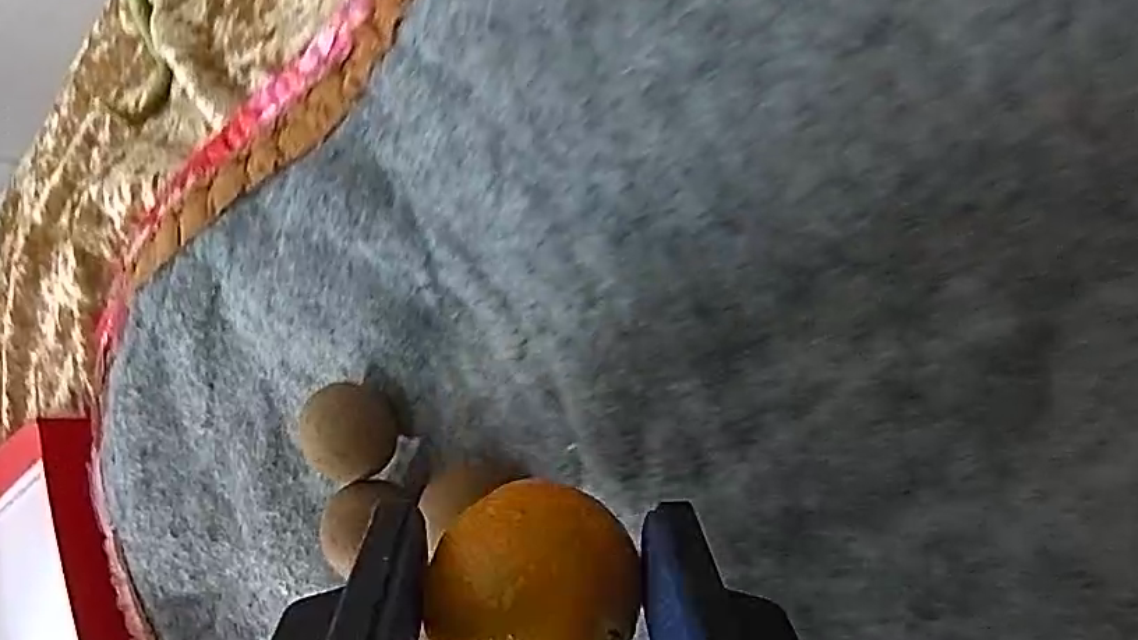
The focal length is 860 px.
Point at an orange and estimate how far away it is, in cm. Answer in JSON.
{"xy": [532, 596], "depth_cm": 10.0}
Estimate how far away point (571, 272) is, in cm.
14.4
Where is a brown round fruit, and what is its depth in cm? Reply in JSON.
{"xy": [346, 431], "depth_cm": 17.7}
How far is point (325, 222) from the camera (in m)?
0.188
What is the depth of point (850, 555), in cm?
11.7
